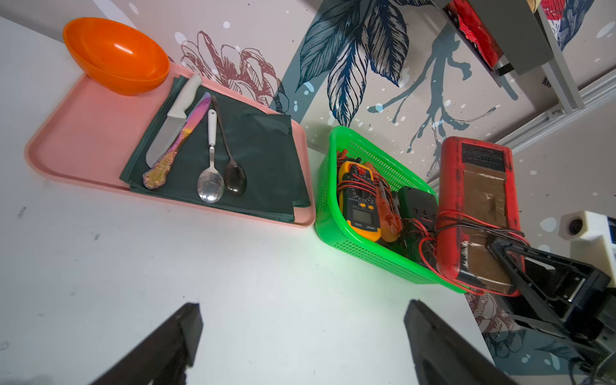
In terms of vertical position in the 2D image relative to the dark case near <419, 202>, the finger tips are further down.
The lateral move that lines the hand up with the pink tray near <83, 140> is 275 millimetres left.
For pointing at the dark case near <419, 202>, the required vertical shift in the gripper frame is down.
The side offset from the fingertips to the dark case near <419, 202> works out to 245 millimetres right.
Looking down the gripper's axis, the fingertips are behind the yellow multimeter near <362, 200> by 270 millimetres.
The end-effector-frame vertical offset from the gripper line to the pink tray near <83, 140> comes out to 17 millimetres up.
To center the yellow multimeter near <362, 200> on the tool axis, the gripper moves 103 millimetres right and 102 millimetres down.
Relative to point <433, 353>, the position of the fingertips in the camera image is higher.
